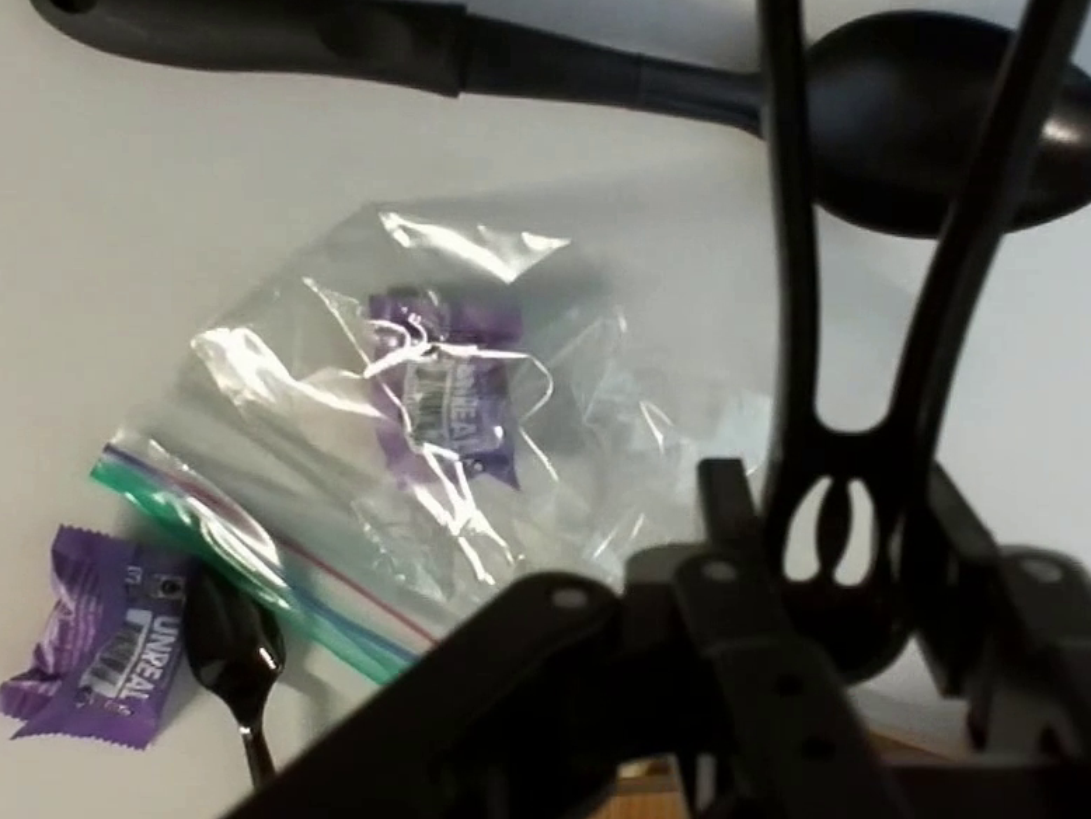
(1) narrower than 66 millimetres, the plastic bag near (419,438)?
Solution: nope
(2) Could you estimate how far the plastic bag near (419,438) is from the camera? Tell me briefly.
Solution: Around 310 millimetres.
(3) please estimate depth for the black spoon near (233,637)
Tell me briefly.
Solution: About 323 millimetres from the camera.
